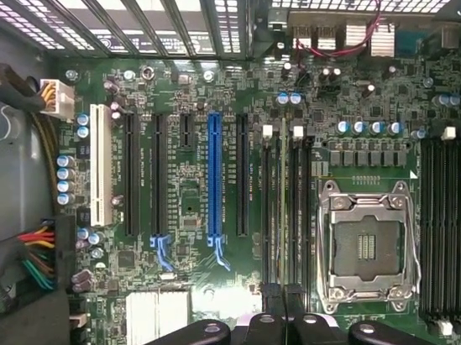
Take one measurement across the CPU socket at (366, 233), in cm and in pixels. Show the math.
Real size ≈ 8.2 cm
Edge pixels: (366, 193), (368, 299)
Size in the image = √((368 - 366)² + (299 - 193)²) = 106 px
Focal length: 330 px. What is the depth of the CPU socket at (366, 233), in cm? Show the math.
Depth = focal length × real size / size in the image = 330 × 8.2 / 106 = 25.5 cm
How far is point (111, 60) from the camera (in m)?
0.24
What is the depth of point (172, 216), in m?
0.25
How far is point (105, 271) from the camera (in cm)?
24.6
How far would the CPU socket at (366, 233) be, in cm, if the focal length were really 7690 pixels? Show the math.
Depth = focal length × real size / size in the image = 7690 × 8.2 / 106 = 594.9 cm
